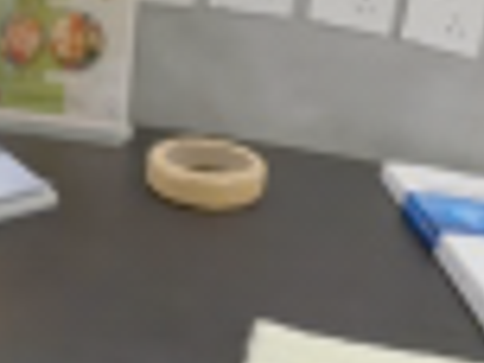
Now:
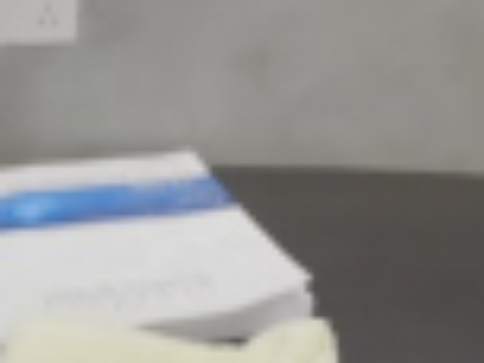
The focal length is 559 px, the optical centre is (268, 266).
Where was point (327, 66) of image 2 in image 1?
out of view
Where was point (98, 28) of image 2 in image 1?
out of view
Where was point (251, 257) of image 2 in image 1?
out of view
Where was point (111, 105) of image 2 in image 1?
out of view
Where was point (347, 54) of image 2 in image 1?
out of view
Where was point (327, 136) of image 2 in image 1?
out of view
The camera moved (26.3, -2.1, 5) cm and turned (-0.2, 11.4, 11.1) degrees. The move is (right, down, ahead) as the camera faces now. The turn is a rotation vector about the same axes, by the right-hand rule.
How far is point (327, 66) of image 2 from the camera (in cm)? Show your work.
Match in image 1: out of view, so can't triangulate
Estimated depth ≈ 59.3 cm
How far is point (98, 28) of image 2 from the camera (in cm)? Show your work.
Match in image 1: out of view, so can't triangulate
Estimated depth ≈ 52.1 cm
